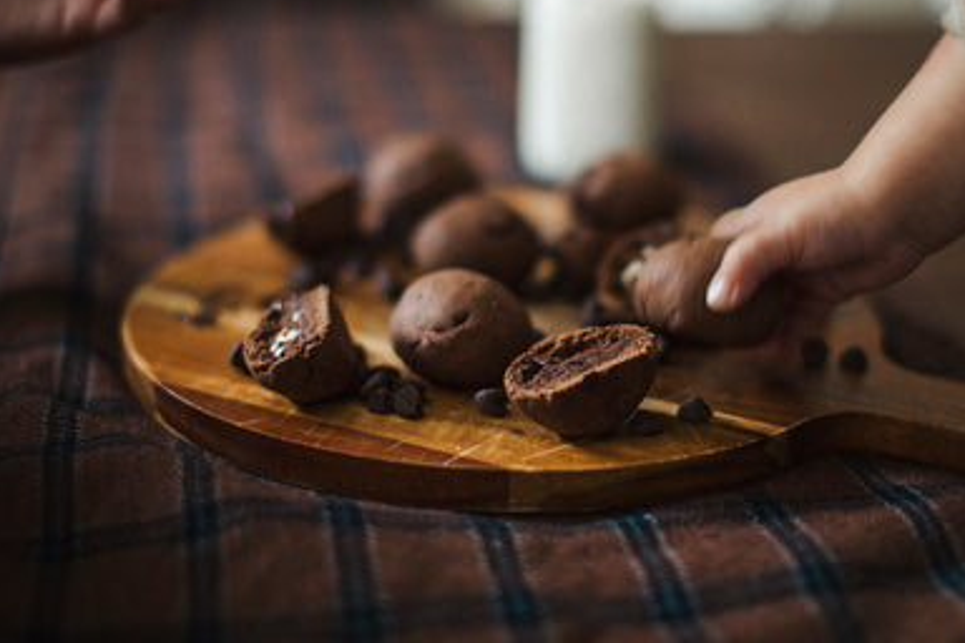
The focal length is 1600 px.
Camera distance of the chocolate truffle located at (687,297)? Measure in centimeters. About 46.8 cm.
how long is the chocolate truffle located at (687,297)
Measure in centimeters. It comes to about 4.4 cm.
